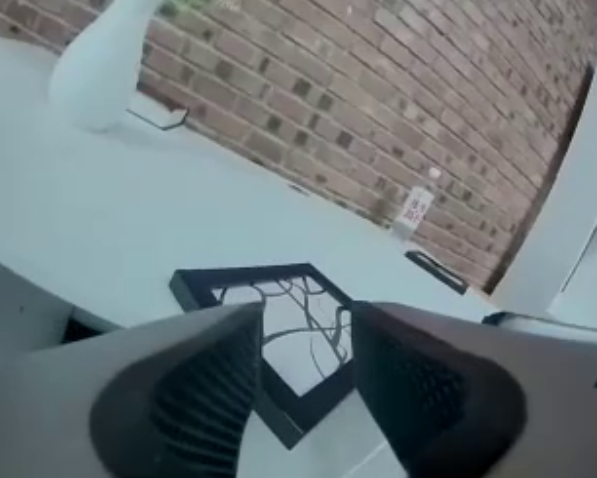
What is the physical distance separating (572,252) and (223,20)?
1.417 meters

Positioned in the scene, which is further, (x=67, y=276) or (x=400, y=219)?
(x=400, y=219)

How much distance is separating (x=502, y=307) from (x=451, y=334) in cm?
135.2

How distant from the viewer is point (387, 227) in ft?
3.093

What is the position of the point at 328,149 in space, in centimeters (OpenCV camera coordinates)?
(8.3, -24.2, 77.4)

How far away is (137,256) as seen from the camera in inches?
7.73

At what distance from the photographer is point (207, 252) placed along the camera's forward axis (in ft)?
0.835

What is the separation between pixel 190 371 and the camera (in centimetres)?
7.9

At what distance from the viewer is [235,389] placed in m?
0.106

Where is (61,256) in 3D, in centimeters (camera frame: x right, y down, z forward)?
(-13.7, 1.8, 15.1)

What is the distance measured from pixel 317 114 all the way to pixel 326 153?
0.113 metres

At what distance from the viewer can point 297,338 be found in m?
0.198

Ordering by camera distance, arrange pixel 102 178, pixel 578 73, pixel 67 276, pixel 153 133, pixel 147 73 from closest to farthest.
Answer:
pixel 67 276
pixel 102 178
pixel 153 133
pixel 147 73
pixel 578 73

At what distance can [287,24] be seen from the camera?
23.29 inches

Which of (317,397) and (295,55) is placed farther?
(295,55)

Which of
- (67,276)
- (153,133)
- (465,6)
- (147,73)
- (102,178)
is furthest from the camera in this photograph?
(465,6)

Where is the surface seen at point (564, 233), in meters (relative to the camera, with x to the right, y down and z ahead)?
(1.045, 0.047, 0.947)

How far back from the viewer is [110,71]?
0.266 m

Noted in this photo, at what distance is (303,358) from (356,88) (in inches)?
28.47

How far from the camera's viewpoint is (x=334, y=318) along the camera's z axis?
245 mm

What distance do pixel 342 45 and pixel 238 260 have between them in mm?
658

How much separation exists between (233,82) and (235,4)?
196 millimetres

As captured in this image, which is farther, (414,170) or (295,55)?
(414,170)
